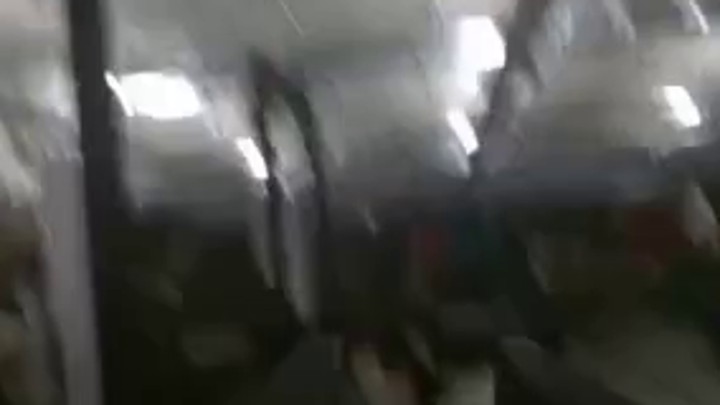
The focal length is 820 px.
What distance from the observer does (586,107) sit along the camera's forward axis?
4277 millimetres

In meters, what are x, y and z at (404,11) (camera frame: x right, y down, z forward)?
(0.195, -0.842, 3.710)

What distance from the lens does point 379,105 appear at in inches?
155.24

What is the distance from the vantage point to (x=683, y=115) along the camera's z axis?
4301mm

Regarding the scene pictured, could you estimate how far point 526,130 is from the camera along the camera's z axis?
427.4cm

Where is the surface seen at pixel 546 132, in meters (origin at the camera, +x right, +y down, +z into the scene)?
(0.954, -0.353, 4.276)

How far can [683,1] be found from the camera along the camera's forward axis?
402.8cm

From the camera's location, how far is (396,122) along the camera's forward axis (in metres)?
3.96

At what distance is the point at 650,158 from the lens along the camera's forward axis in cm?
431.0

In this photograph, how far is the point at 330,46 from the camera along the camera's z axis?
12.715ft

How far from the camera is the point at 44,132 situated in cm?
377.7
